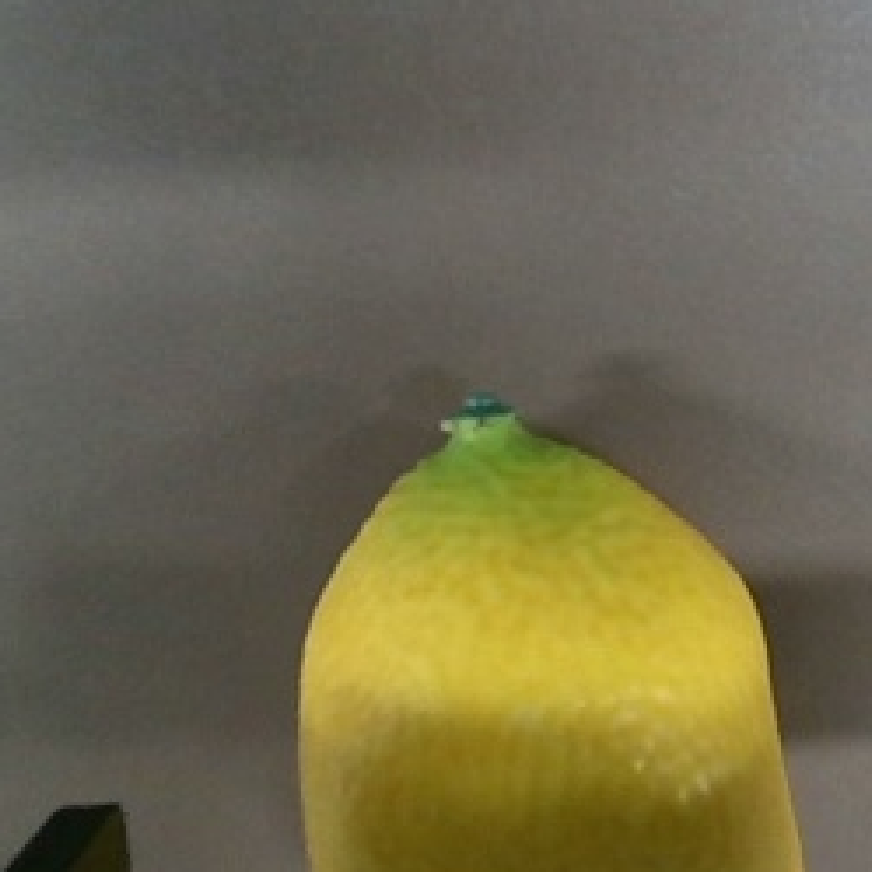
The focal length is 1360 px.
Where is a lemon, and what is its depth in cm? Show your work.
Pixel: (548, 796)
Opposite edges: (303, 804), (776, 725)
Apparent size = sqrt((776 - 303)^2 + (804 - 725)^2) = 480 px
True size ≈ 5.4 cm
Distance = focal length * true size / apparent size = 1360 * 5.4 / 480 = 15.3 cm
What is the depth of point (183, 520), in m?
0.185
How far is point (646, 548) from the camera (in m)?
0.156
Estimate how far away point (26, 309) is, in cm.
17.6
